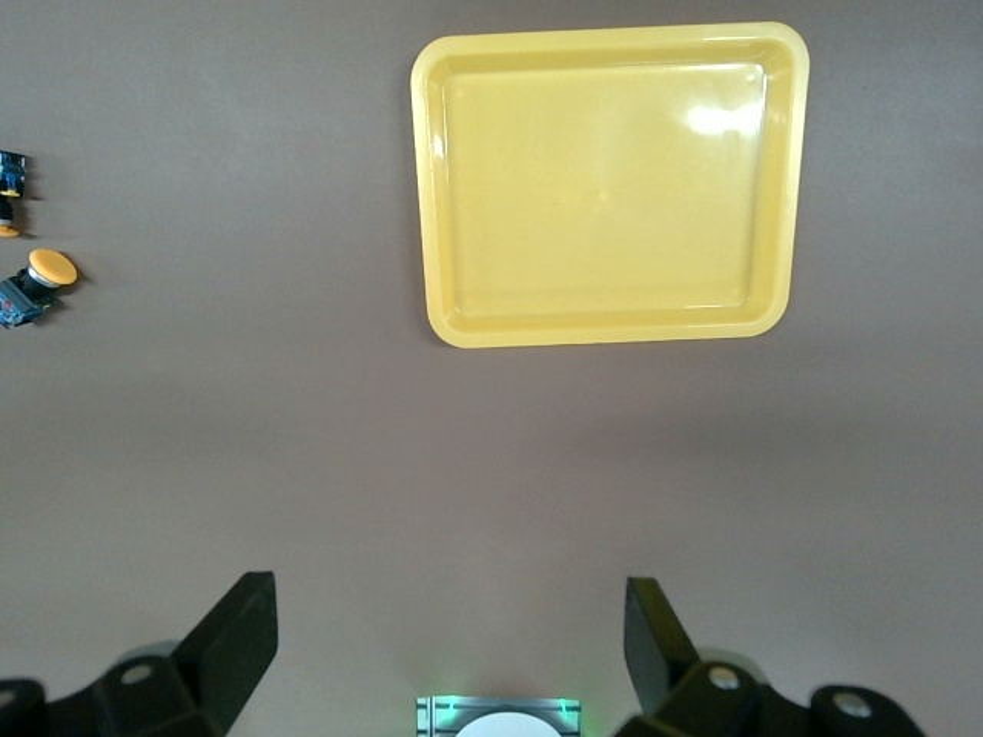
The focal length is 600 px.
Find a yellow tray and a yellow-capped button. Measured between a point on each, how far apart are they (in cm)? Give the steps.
Yellow tray: at (608, 172), depth ≈ 54.1 cm
Yellow-capped button: at (49, 264), depth ≈ 54.1 cm
Difference in the image plane ≈ 52.0 cm
Depth difference = 54.1 - 54.1 = 0.0 cm
Total distance = √(difference in the image plane² + depth difference²) = √(52.0² + 0.0²) = 52.0 cm
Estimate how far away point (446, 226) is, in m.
0.550
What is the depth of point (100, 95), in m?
0.526
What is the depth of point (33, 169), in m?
0.542
